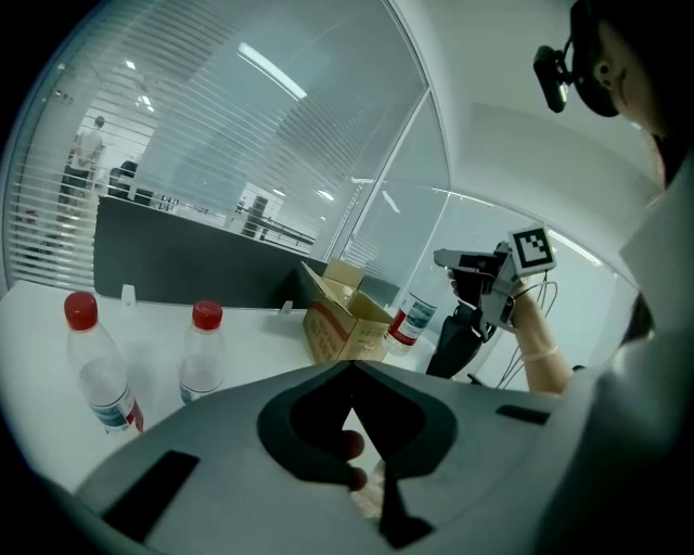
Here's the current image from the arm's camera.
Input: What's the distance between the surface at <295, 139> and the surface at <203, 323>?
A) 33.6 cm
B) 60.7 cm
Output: B
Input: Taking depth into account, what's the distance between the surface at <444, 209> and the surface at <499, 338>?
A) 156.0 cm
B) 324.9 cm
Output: A
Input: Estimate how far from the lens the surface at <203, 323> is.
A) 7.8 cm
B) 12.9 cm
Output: B
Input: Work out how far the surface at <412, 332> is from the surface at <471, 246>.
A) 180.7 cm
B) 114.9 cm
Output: A
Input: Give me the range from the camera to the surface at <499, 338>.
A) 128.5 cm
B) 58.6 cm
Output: A
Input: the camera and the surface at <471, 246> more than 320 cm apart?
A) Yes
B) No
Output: B
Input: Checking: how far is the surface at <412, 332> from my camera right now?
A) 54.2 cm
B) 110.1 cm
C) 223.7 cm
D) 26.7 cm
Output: D
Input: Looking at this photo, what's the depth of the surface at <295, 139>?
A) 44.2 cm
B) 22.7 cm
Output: A
